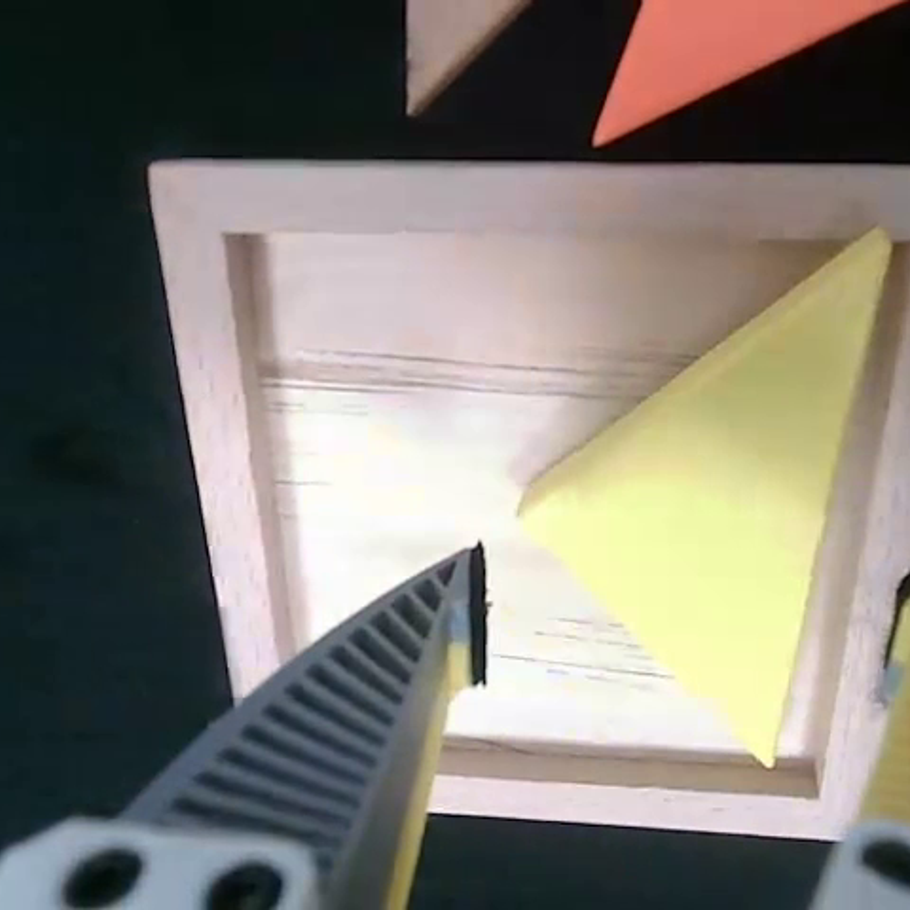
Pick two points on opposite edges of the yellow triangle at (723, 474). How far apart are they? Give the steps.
Actual size ≈ 3.7 cm
Opposite edges: (589, 443), (827, 498)
Apparent size = √((827 - 589)² + (498 - 443)²) = 244 px
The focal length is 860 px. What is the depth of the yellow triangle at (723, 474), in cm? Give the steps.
Depth = focal length · actual size / apparent size = 860 · 3.7 / 244 = 13.0 cm
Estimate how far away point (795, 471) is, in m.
0.131
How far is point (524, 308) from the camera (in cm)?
13.7
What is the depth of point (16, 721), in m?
0.185
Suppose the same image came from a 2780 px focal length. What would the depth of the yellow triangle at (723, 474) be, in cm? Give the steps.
Depth = focal length · actual size / apparent size = 2780 · 3.7 / 244 = 42.2 cm
